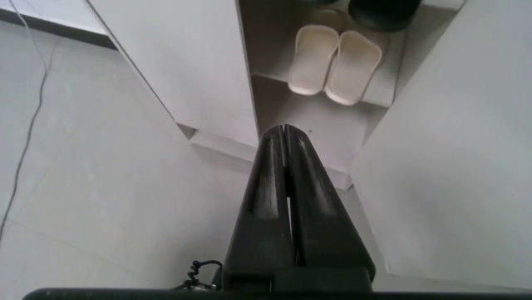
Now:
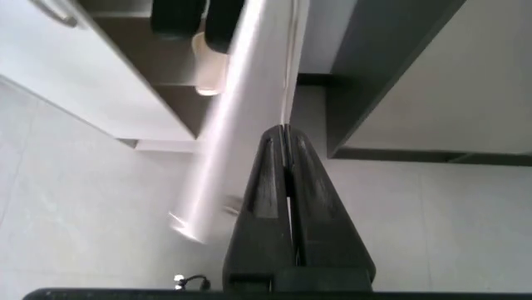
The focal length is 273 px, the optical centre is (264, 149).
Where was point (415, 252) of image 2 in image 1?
out of view
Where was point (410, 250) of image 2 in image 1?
out of view
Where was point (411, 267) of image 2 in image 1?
out of view
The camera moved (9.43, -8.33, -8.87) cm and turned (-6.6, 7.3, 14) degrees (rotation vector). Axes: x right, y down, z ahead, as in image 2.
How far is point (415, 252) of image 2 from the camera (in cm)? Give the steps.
Same point in image 1: out of view, so can't triangulate
Estimated depth ≈ 89.0 cm
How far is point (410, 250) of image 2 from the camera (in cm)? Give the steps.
Same point in image 1: out of view, so can't triangulate
Estimated depth ≈ 89.3 cm
